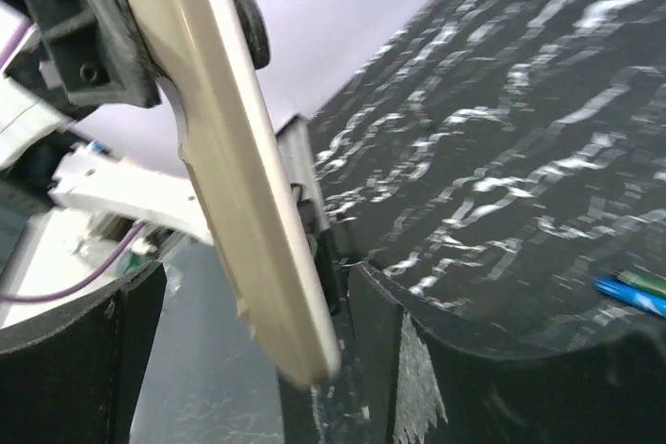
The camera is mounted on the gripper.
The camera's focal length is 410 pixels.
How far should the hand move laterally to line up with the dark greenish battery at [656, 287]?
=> Best guess: 25.4 cm to the right.
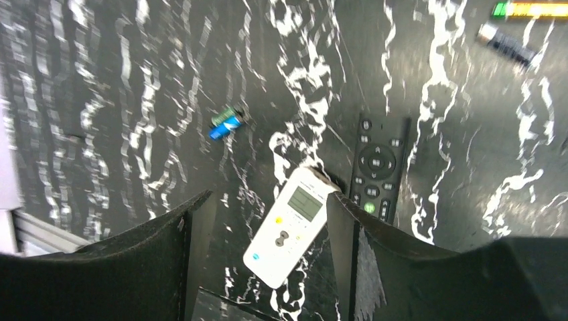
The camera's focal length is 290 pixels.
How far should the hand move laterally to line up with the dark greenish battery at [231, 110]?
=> Best guess: 4.5 cm to the left.
